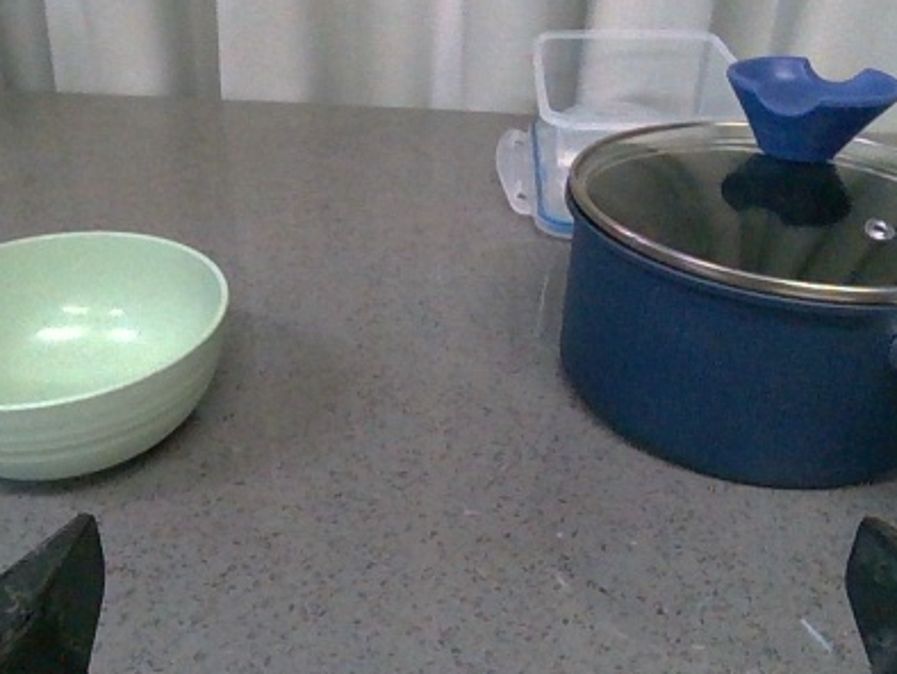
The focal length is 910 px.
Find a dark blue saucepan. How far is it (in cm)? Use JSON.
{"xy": [825, 372], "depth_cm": 31.5}
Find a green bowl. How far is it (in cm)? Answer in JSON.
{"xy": [46, 358], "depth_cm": 40.4}
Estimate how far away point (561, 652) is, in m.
0.28
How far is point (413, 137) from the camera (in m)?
0.70
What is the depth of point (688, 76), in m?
0.71
